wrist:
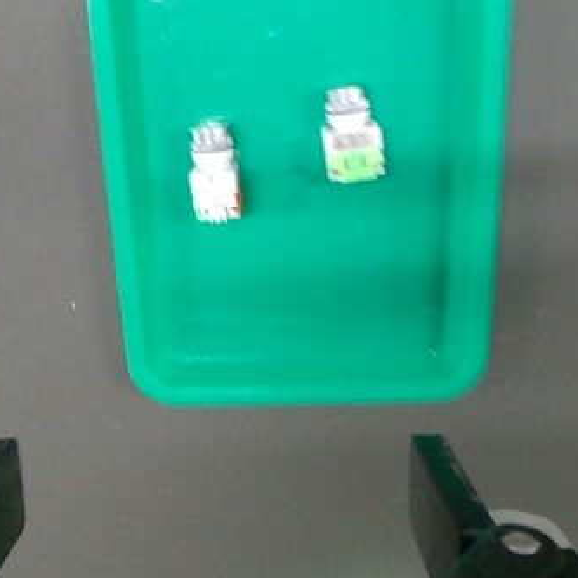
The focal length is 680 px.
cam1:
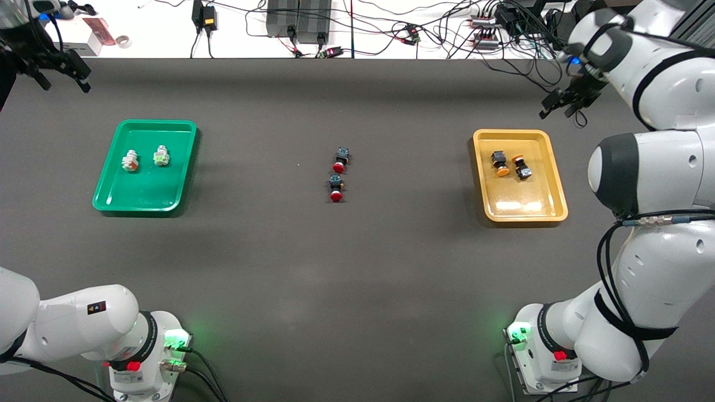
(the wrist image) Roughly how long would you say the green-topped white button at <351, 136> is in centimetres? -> 6.1
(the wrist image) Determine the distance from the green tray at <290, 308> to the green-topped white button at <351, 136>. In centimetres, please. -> 14.4
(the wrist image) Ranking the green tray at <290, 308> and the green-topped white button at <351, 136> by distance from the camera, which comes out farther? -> green tray
